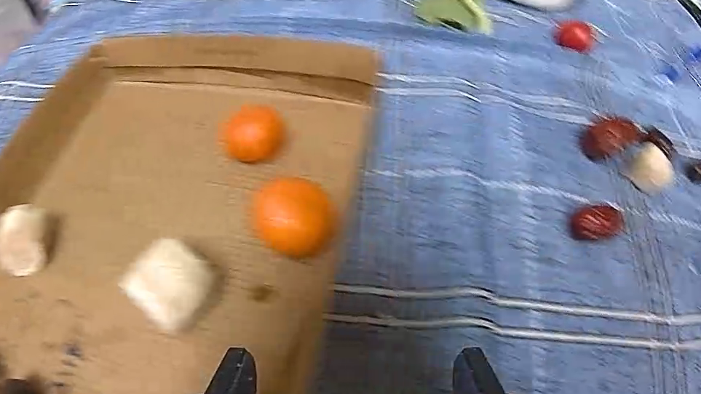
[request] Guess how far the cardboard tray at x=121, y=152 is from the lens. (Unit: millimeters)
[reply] about 245 mm
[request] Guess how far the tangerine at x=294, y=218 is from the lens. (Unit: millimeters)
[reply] about 189 mm
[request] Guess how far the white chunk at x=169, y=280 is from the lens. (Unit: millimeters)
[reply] about 167 mm
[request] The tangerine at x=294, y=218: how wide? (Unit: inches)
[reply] about 1.4 in
